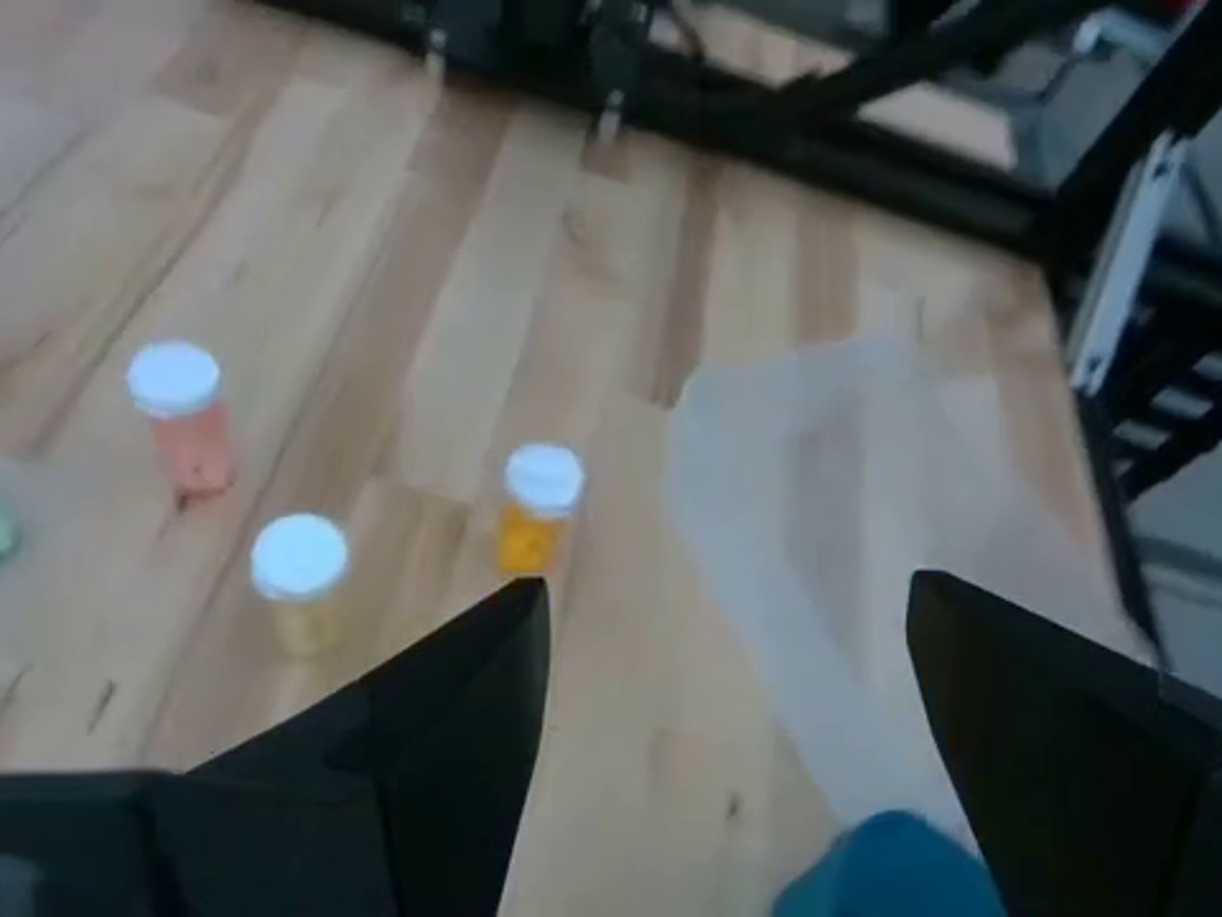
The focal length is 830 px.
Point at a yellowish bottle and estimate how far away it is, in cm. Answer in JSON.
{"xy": [543, 467], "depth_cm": 28.4}
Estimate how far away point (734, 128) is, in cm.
51.5
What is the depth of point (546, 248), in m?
0.43
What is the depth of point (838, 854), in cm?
23.9
